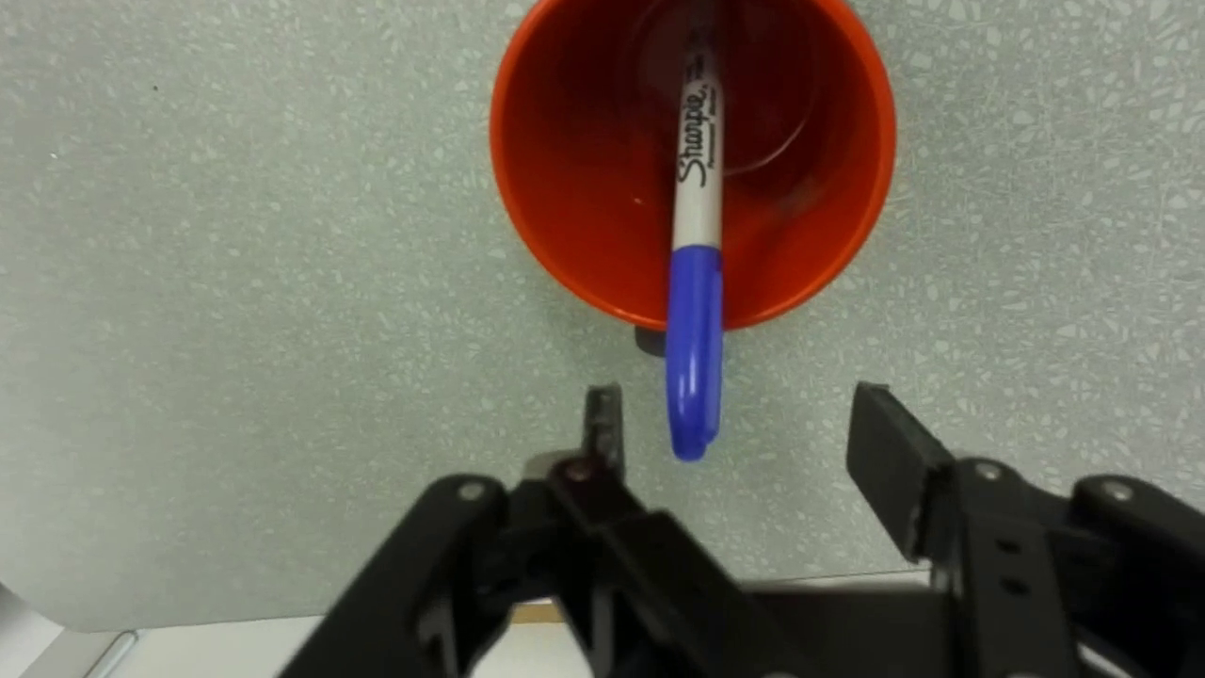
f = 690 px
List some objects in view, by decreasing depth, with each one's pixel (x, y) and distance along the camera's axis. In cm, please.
- red cup: [584, 117]; 19.6 cm
- blue sharpie marker: [694, 330]; 15.7 cm

